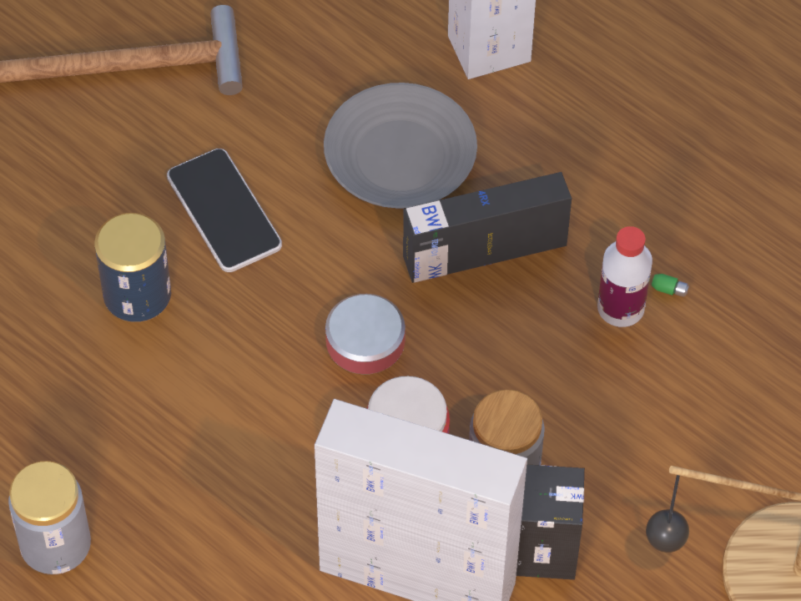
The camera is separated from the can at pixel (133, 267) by 2.81 meters.
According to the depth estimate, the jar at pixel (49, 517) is 2.64 meters from the camera.
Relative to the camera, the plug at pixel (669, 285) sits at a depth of 2.91 meters.
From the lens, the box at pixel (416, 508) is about 2.56 meters away.
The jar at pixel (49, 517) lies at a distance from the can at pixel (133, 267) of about 0.31 meters.
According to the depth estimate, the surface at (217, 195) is 2.98 meters from the camera.
